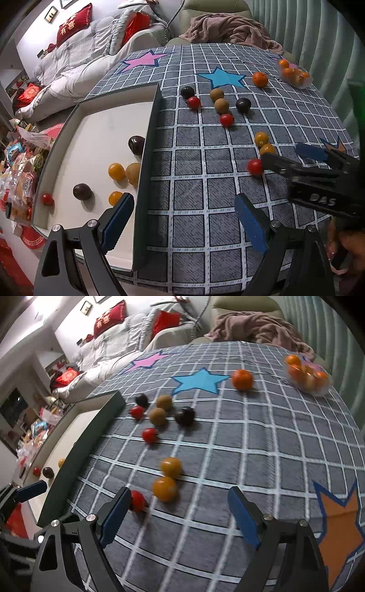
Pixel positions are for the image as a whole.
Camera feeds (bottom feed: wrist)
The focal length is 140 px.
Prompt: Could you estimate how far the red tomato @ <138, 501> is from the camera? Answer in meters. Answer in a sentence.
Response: The distance between the lens and the red tomato @ <138, 501> is 0.123m.

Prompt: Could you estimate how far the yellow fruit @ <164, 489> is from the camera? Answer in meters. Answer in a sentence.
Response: The distance between the lens and the yellow fruit @ <164, 489> is 0.120m.

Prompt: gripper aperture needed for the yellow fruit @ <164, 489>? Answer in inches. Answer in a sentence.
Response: The true width of the yellow fruit @ <164, 489> is 0.9in.

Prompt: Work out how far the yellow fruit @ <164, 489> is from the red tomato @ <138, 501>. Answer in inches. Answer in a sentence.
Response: The 3D distance between the yellow fruit @ <164, 489> and the red tomato @ <138, 501> comes to 1.2in.

